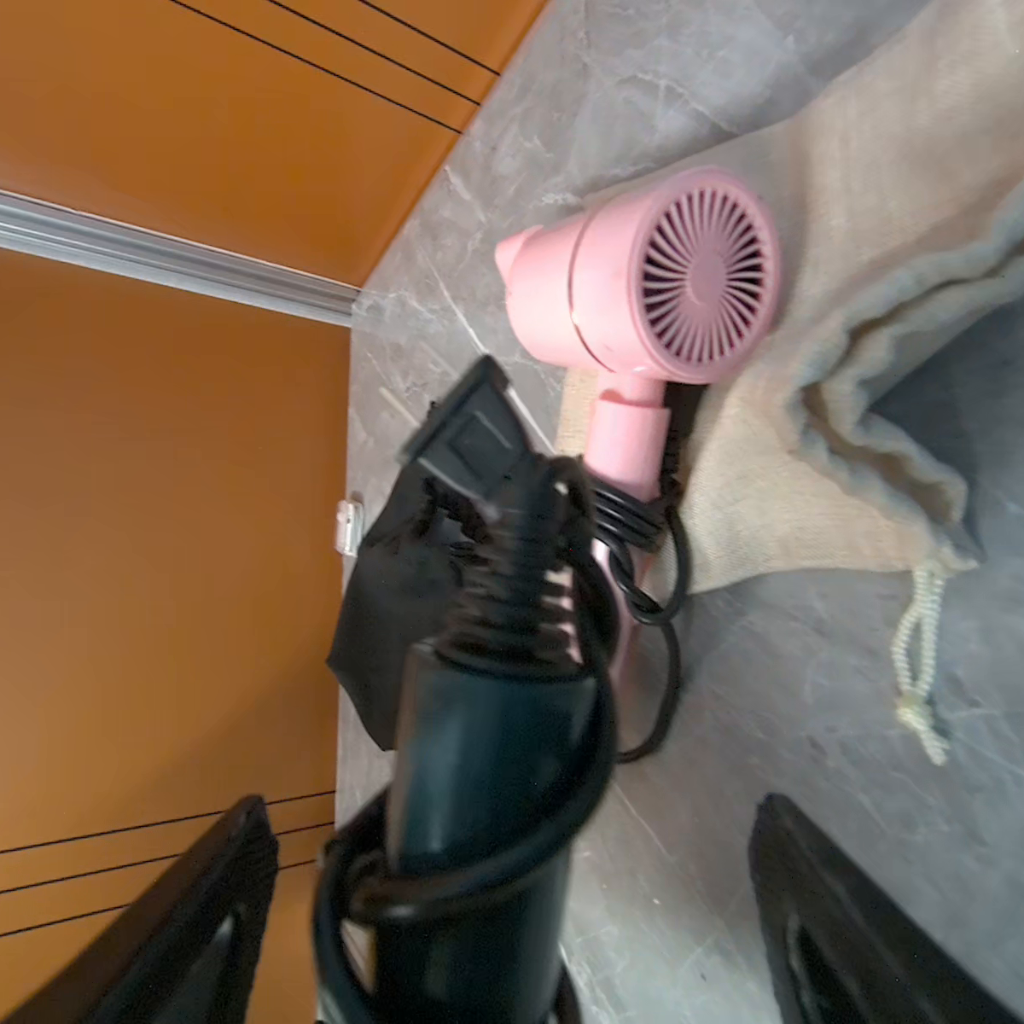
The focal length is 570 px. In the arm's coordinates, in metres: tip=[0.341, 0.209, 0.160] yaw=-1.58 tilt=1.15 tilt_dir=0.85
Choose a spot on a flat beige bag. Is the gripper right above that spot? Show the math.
Flat beige bag: at (864, 354)
Where the gripper would land: (514, 827)
Error right in the image ≈ 0.018 m
Error up in the image ≈ 0.091 m
Image right, in the arm's axes = (cos(yaw), sin(yaw)) = (cos(-1.58), sin(-1.58)) = (-0.009, -1.000)
Image up, in the arm's axes = (-sin(yaw), cos(yaw)) = (1.000, -0.009)
Move = error right × image right + error up × image up = 0.018 × (-0.009, -1.000) + 0.091 × (1.000, -0.009) = (0.091, -0.019) m
New position = tip + move = (0.341, 0.209) + (0.091, -0.019) = (0.432, 0.190) m
Length of the move = √(0.091² + (-0.019)²) = 0.093 m
Lined up (within 0.02 m)? 0.093 ≥ 0.02, so no
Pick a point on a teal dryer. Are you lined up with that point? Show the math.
Teal dryer: at (488, 897)
Where the gripper would land: (514, 827)
Error right in the image ≈ 0.006 m (measured parallel to the ground, though from here the point appears left of the landing spot)
Error up in the image ≈ -0.006 m
Image right, in the arm's axes = (cos(yaw), sin(yaw)) = (cos(-1.58), sin(-1.58)) = (-0.009, -1.000)
Image up, in the arm's axes = (-sin(yaw), cos(yaw)) = (1.000, -0.009)
Move = error right × image right + error up × image up = 0.006 × (-0.009, -1.000) + (-0.006) × (1.000, -0.009) = (-0.006, -0.006) m
New position = tip + move = (0.341, 0.209) + (-0.006, -0.006) = (0.335, 0.203) m
Length of the move = √((-0.006)² + (-0.006)²) = 0.008 m
Lined up (within 0.02 m)? 0.008 < 0.02, so yes
